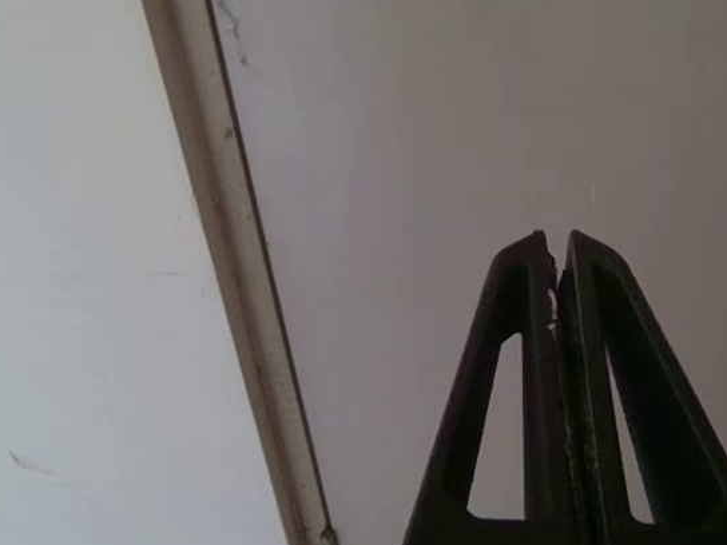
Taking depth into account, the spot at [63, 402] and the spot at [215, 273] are 216 mm apart.
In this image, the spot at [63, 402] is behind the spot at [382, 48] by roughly 193 mm.
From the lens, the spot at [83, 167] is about 674 mm away.
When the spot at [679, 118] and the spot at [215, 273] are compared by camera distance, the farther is the spot at [215, 273].
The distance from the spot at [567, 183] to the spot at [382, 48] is 168 mm.
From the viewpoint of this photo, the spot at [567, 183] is 647 mm away.
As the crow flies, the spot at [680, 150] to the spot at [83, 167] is 439 mm.
